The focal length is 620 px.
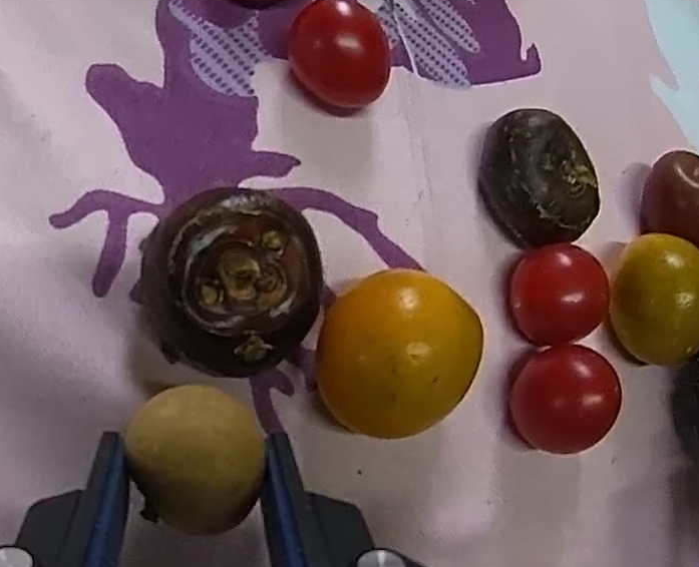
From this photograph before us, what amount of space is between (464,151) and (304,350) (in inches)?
3.29

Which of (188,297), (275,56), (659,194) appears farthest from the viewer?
(659,194)

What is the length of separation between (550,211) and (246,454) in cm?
11.4

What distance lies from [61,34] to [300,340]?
0.110 m

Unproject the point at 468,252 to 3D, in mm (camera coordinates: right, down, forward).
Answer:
(35, -9, 178)

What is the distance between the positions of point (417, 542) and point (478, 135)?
12.3cm

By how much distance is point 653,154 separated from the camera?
230 mm

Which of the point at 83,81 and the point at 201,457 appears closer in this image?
the point at 201,457

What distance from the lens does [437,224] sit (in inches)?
6.96

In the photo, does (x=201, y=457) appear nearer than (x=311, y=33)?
Yes

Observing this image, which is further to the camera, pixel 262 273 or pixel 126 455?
pixel 262 273

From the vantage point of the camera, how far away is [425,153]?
0.600ft

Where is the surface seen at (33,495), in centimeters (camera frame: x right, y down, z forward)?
(-6.8, 4.8, 11.8)

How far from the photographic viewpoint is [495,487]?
0.162 meters

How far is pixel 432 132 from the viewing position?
187 millimetres

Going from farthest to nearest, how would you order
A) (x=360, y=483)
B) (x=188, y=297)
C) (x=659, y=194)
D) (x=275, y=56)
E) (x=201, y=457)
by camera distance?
(x=659, y=194) > (x=275, y=56) > (x=360, y=483) > (x=188, y=297) > (x=201, y=457)

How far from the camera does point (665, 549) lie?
18.1cm

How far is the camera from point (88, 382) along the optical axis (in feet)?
0.428

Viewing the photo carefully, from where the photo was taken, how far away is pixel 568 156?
0.180 metres

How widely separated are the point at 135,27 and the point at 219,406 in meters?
0.116

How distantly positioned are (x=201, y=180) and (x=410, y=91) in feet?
0.246

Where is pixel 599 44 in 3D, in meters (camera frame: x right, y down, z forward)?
(0.114, -0.100, 0.239)

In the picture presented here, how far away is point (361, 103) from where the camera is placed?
169 millimetres
